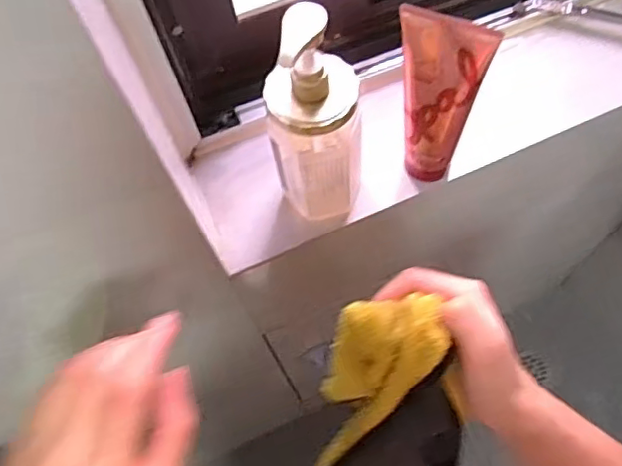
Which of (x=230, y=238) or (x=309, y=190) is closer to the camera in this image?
(x=309, y=190)

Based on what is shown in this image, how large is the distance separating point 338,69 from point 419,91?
6.9 centimetres

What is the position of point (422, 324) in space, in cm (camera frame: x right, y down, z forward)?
(7.1, 5.5, 36.8)

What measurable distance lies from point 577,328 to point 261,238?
1208 millimetres

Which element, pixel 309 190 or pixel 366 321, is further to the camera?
pixel 309 190

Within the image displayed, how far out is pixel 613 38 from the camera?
24.11 inches

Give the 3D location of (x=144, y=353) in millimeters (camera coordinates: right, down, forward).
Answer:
(-83, 59, 320)

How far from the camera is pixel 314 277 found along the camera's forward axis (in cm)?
121.6

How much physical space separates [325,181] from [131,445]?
0.247 metres

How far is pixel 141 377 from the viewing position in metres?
0.313

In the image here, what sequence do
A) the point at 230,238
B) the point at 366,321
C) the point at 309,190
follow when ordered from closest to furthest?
the point at 366,321
the point at 309,190
the point at 230,238

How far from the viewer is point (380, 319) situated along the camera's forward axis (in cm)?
37.4

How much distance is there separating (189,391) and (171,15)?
32.0 centimetres

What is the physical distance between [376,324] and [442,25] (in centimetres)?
21.2

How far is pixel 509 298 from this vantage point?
1599 mm

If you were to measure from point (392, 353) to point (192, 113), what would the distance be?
31.6 centimetres

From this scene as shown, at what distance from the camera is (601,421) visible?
149.0 cm

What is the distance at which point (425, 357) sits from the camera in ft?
1.216

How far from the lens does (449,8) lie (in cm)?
65.6

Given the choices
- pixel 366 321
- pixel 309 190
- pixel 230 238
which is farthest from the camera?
pixel 230 238

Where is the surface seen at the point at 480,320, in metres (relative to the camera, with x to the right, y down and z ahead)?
(0.111, 0.055, 0.377)

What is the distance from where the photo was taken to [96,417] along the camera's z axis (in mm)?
311
